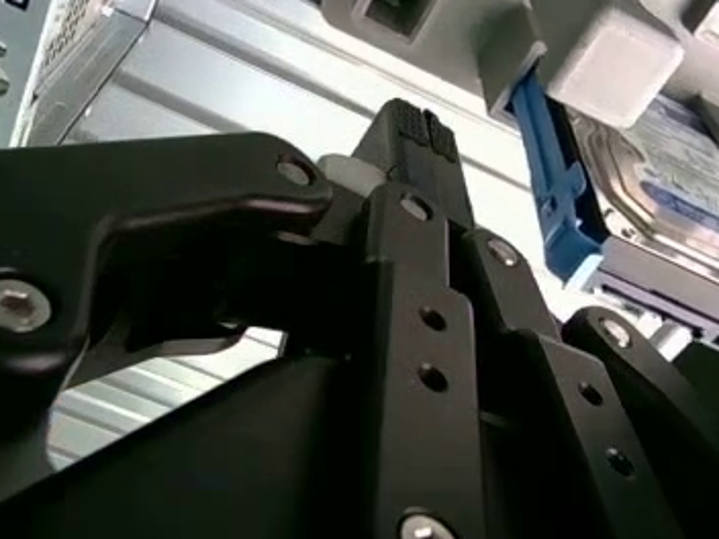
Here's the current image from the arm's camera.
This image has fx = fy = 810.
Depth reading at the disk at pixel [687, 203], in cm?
About 27.2 cm
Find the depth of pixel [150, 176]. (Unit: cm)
About 9.7 cm
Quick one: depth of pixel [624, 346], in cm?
About 12.1 cm
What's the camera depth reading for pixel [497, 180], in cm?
About 40.5 cm
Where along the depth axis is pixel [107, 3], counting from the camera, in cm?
About 32.0 cm
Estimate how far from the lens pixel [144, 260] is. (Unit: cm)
About 9.6 cm
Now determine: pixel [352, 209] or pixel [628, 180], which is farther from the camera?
Pixel [628, 180]
